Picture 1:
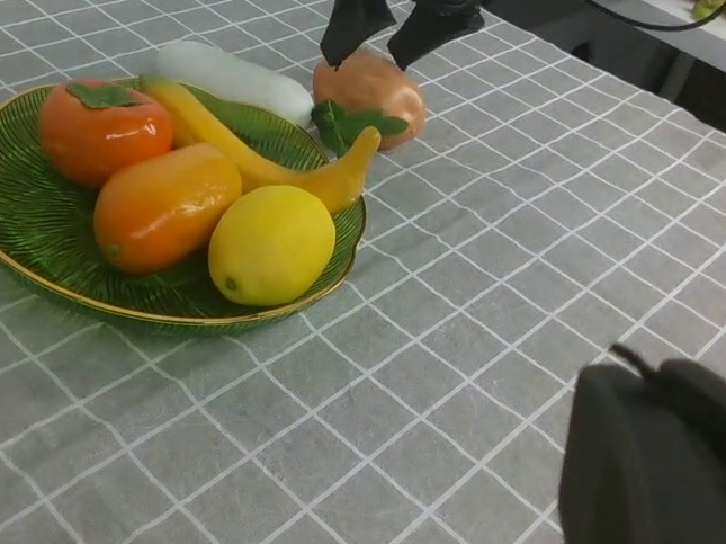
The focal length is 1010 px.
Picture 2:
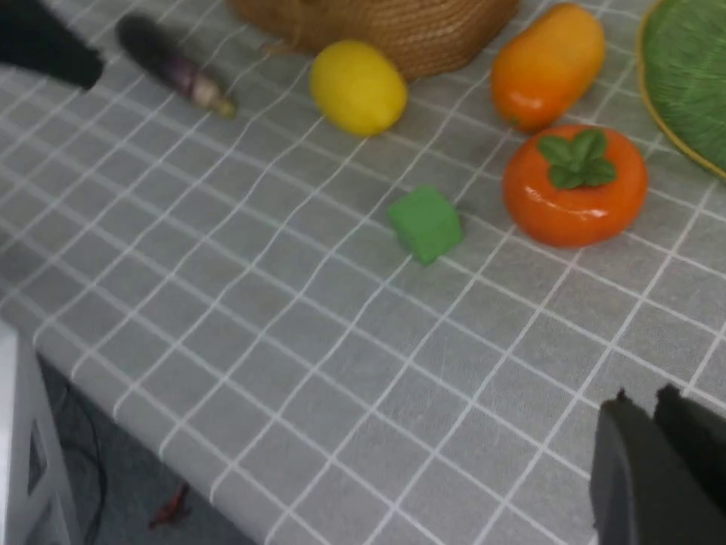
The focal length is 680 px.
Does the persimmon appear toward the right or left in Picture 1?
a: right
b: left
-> b
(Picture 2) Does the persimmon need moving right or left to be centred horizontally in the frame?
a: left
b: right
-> a
